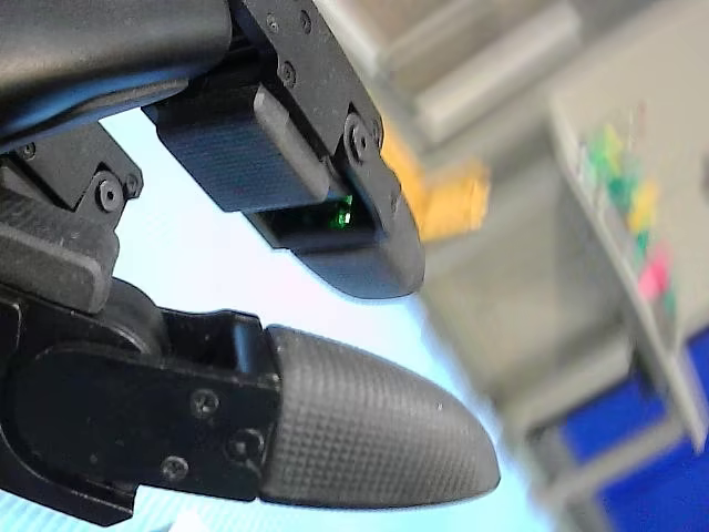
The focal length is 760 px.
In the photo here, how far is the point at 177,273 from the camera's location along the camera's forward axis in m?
0.325

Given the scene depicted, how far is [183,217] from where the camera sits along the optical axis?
0.350 m

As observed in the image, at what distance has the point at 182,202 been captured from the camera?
0.357 meters

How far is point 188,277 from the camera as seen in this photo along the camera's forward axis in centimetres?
33.1

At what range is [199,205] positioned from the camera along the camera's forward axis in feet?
1.208
